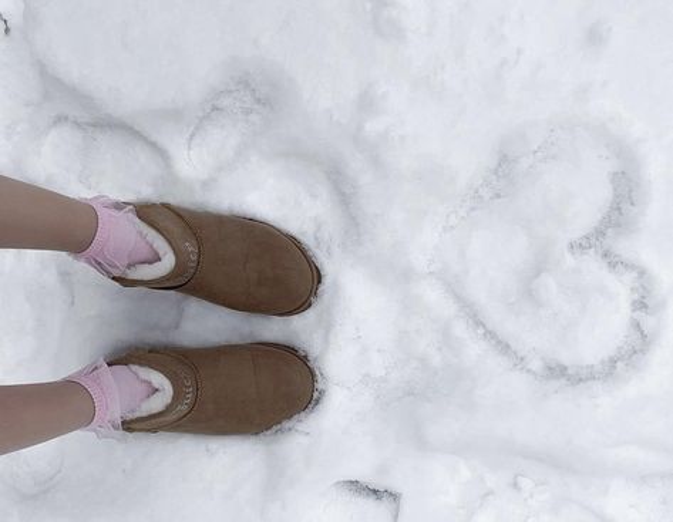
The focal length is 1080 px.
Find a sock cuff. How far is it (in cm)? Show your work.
Position in the image: (103, 235)
Edges: (100, 272), (107, 196)
Span in pixels = √((107 − 100)² + (272 − 196)²) = 76 px
Actual span ≈ 7.8 cm
Distance = focal length × actual span / span in pixels = 1080 × 7.8 / 76 = 110.8 cm
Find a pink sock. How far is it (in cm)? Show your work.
Position in the image: (111, 393)
Edges: (80, 370), (134, 410)
Span in pixels = √((134 − 80)² + (410 − 370)²) = 67 px
Actual span ≈ 7.1 cm
Distance = focal length × actual span / span in pixels = 1080 × 7.1 / 67 = 114.4 cm
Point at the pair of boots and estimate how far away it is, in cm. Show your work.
Position in the image: (224, 282)
Edges: (204, 214), (218, 433)
Span in pixels = √((218 − 204)² + (433 − 214)²) = 219 px
Actual span ≈ 25.4 cm
Distance = focal length × actual span / span in pixels = 1080 × 25.4 / 219 = 125.3 cm
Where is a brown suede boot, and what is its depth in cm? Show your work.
Position in the image: (232, 261)
Edges: (138, 216), (316, 289)
Span in pixels = √((316 − 138)² + (289 − 216)²) = 192 px
Actual span ≈ 22.3 cm
Distance = focal length × actual span / span in pixels = 1080 × 22.3 / 192 = 125.4 cm
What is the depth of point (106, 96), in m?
1.264
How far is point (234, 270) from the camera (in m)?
1.251
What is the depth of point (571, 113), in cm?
121.8
